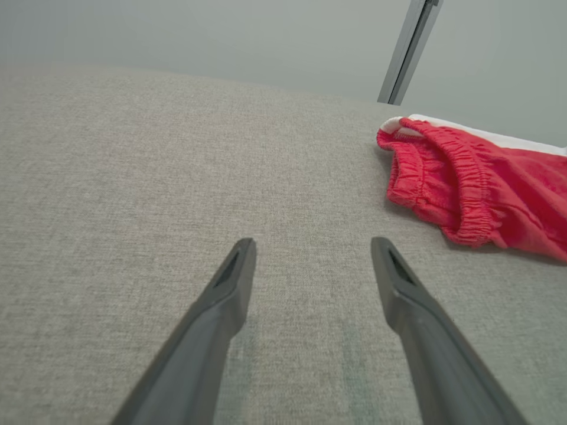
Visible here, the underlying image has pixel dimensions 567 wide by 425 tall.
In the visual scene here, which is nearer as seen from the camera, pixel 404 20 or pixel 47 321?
pixel 47 321

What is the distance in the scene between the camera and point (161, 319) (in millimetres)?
136

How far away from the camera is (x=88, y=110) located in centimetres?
25.2

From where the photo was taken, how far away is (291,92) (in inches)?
13.82

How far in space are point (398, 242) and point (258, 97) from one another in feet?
0.732

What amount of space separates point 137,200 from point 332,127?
18.1 cm

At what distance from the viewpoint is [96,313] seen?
0.442ft

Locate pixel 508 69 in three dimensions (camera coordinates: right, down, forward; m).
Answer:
(0.501, -0.322, 0.586)

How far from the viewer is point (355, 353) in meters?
0.133

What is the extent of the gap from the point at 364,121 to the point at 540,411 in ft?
0.877

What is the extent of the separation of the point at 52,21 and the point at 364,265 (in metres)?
0.677

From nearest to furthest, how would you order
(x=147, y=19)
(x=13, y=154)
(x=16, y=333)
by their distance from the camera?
(x=16, y=333)
(x=13, y=154)
(x=147, y=19)

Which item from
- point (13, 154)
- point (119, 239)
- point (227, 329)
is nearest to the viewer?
point (227, 329)

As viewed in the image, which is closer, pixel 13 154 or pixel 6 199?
pixel 6 199

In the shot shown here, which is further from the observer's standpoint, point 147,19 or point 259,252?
point 147,19

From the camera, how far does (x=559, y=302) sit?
161mm

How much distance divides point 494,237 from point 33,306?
9.47 inches

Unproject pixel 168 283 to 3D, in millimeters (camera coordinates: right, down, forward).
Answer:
(-54, 34, 147)

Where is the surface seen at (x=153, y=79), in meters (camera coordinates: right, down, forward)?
(-0.137, -0.140, 0.321)

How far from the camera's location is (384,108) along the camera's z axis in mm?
348

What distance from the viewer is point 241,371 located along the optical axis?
4.91 inches

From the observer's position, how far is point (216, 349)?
0.243 feet

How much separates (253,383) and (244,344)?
0.016 metres
